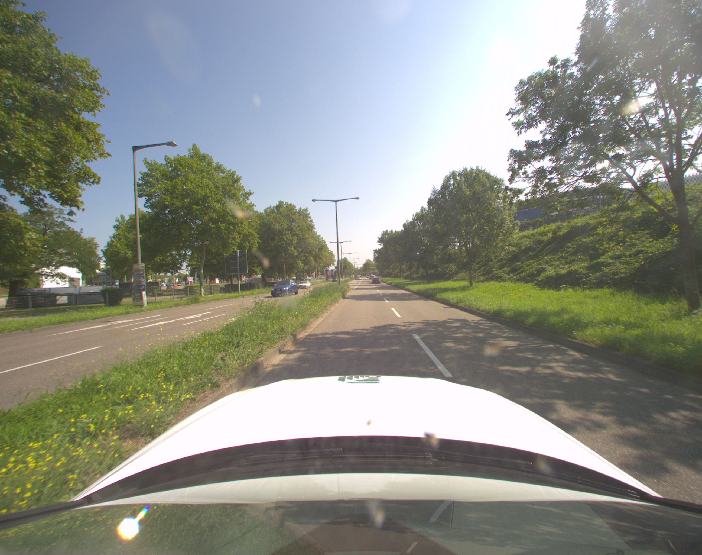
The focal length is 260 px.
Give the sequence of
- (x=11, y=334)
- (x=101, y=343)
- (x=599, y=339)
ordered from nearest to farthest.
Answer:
(x=599, y=339) → (x=101, y=343) → (x=11, y=334)

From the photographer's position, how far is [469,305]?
11.5 m

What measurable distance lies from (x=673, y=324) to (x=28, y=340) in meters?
17.7

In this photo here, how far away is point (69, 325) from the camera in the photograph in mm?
11287

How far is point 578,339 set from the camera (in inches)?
216

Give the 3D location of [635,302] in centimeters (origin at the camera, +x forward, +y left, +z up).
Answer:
(787, -837, -80)

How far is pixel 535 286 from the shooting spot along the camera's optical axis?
1526 cm

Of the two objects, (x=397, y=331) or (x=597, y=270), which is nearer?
(x=397, y=331)

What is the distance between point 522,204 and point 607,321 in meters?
5.22

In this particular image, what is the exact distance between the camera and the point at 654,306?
7.55m

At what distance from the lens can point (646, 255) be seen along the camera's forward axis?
35.8 ft

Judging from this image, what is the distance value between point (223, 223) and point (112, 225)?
34.6 meters

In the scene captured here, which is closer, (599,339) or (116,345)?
(599,339)

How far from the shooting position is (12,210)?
10865 mm

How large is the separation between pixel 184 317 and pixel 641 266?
19600 millimetres

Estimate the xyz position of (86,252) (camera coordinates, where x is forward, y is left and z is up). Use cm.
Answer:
(2551, 2617, 224)

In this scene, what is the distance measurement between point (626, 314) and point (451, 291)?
382 inches

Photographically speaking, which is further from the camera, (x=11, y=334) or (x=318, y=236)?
(x=318, y=236)

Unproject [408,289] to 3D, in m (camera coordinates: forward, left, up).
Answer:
(27.77, -5.55, -1.38)

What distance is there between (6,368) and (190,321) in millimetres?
5533

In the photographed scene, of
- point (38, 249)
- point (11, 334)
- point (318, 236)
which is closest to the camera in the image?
point (11, 334)

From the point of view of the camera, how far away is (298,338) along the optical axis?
657cm

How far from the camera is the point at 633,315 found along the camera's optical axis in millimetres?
7271
